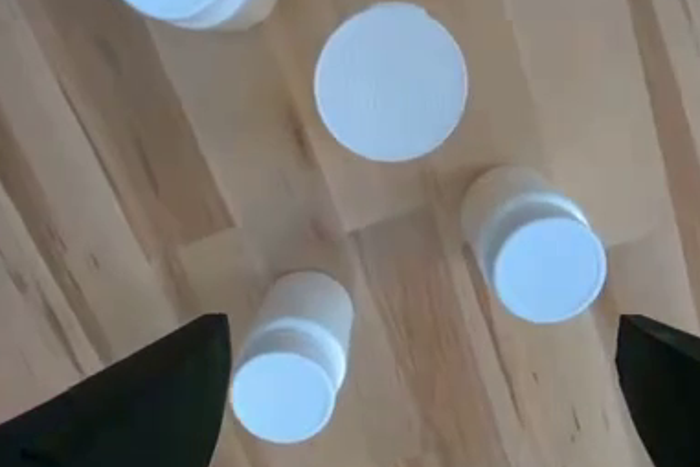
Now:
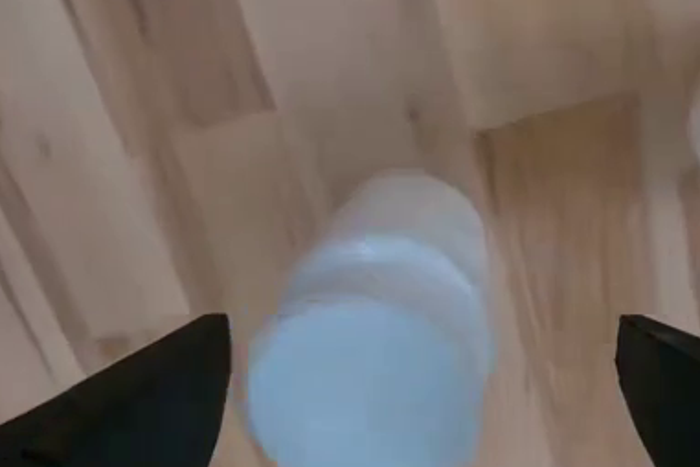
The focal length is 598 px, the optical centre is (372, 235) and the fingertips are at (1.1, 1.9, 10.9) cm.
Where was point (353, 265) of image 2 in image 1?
[271, 332]
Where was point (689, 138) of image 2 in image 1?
[462, 227]
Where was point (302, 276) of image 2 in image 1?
[249, 336]
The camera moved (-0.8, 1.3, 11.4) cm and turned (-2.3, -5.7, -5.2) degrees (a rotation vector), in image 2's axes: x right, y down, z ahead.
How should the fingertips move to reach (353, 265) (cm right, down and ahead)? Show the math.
Match in image 1: (271, 332)
Lens distortion: too large to triangulate
Estimated depth ≈ 9.5 cm
Right of the camera = (x - centre x) × depth / focal length = (353 - 372) × 9.5 / 598 = -0.3 cm
Down from the camera = (y - centre y) × depth / focal length = (265 - 235) × 9.5 / 598 = 0.5 cm
Offset = (right, down, depth) - fingertips = (-0.3, 0.5, 9.5) - (1.1, 1.9, 10.9) = (-1.4, -1.4, -1.4) cm
Between the fingers? maybe
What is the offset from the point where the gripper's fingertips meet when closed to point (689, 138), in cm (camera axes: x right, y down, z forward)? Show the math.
Match in image 1: (462, 227)
Lens distortion: small
With the camera's turn undone = (462, 227) rotated by (2.3, 5.7, 5.2) degrees = (525, 214)
Disparity in x = 525 - 689 = -164 px
Pixels from centre = 525 - 372 = 153 px
Depth = (focal length × move right - pixels from centre × move ahead) / disparity = (598 × (-0.8) - 153 × 11.4) / (-164) = (-478.4 - 1744.2) / (-164) = -2222.6 / (-164) = 13.6 cm
Right of the camera = (x - centre x) × depth / focal length = (689 - 372) × 13.6 / 598 = 7.2 cm
Down from the camera = (y - centre y) × depth / focal length = (138 - 235) × 13.6 / 598 = -2.2 cm
Offset = (right, down, depth) - fingertips = (7.2, -2.2, 13.6) - (1.1, 1.9, 10.9) = (6.1, -4.1, 2.7) cm
Between the fingers? no
